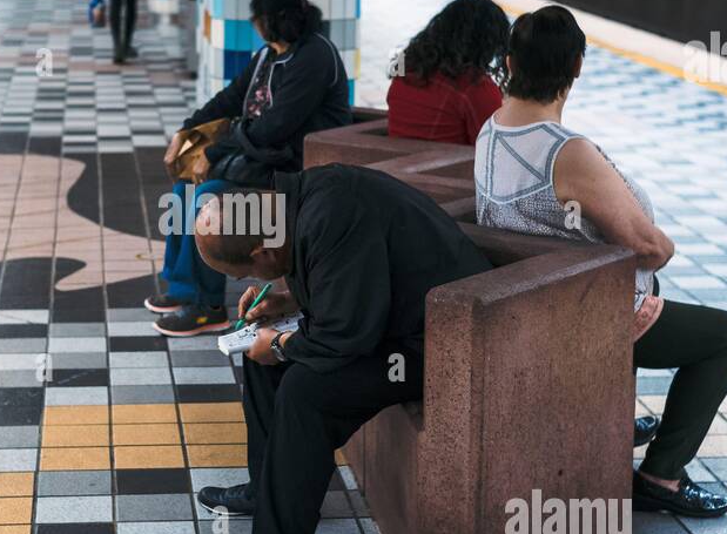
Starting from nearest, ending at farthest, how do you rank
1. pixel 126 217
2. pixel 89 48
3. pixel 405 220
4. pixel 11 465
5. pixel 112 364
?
pixel 405 220, pixel 11 465, pixel 112 364, pixel 126 217, pixel 89 48

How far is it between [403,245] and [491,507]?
0.64 m

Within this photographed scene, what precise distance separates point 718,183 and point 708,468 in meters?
4.32

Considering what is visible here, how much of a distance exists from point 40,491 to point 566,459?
4.99ft

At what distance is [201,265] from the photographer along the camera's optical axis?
5929mm

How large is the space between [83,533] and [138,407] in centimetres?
102

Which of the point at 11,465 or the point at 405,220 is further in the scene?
the point at 11,465

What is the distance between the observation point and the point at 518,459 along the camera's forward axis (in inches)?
143

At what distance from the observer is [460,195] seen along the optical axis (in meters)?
4.48

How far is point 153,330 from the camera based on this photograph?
19.4ft

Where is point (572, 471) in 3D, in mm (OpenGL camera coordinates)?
(501, -493, -3796)

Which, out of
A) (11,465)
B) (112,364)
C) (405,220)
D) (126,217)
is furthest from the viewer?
(126,217)

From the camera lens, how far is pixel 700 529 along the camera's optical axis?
14.0ft

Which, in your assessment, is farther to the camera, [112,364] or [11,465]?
[112,364]

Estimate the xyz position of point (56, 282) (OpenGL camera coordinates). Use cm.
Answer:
(-131, -7, -656)

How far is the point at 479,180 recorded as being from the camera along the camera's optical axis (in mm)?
4124

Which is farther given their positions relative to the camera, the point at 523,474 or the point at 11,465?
the point at 11,465

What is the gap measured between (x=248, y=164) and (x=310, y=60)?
44cm

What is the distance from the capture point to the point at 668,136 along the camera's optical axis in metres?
10.2

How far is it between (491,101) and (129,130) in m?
5.50

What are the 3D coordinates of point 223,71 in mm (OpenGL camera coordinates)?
(-724, 1018, -8017)

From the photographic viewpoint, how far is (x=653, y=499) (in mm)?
4346

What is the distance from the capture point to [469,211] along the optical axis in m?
4.33
